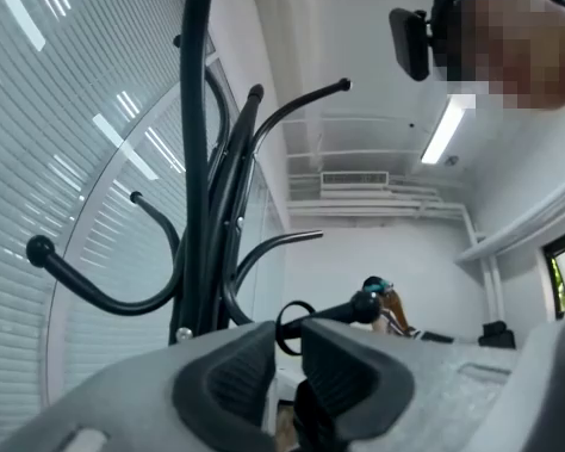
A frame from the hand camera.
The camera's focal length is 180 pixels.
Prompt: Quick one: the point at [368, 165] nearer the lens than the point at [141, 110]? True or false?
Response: False.

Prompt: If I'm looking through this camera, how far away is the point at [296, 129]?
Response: 7.6 feet.

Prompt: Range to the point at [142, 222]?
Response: 1.4 feet.

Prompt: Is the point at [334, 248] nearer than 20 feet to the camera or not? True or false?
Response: True.

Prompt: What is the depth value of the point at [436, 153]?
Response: 5.3 feet.

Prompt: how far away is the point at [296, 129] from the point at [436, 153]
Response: 5.8 feet.

